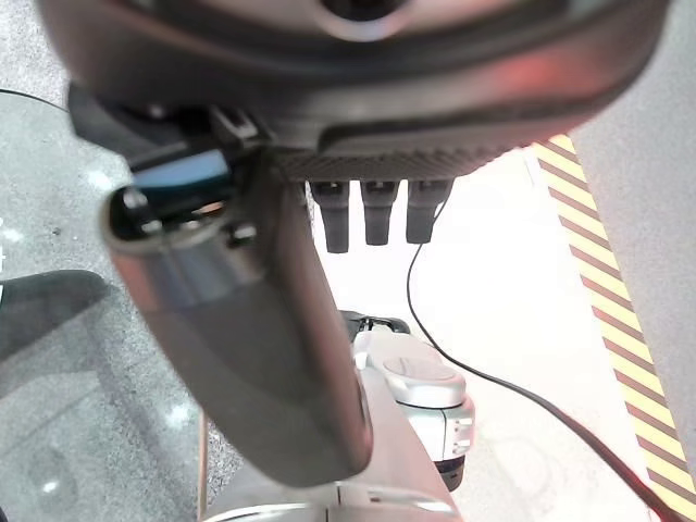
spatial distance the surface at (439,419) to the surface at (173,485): 60.4 cm
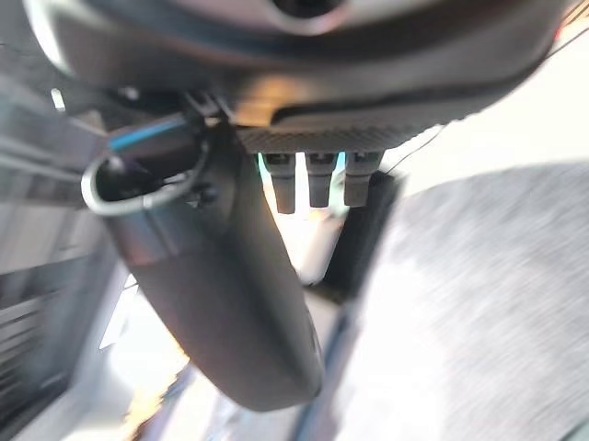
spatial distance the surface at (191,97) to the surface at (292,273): 4.7 cm
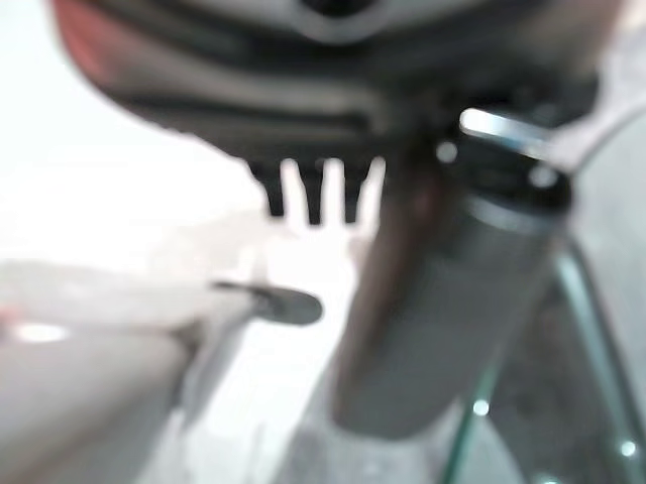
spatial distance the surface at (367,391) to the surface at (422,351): 2.3 cm
